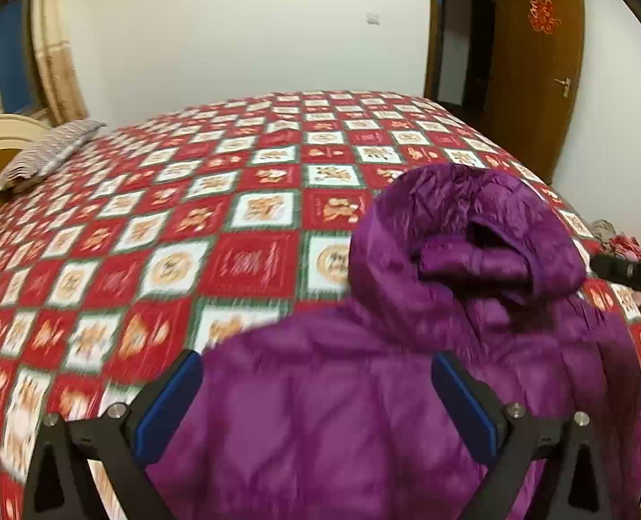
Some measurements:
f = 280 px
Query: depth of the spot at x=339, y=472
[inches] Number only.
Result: 5.1
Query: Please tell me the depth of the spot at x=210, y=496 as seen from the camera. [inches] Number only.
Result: 4.3
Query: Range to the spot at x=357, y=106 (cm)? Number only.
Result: 80.0
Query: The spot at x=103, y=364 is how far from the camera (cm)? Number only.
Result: 20.4
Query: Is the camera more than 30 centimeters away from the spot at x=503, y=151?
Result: Yes.
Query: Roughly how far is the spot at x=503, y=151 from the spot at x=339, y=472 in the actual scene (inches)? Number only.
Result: 31.3
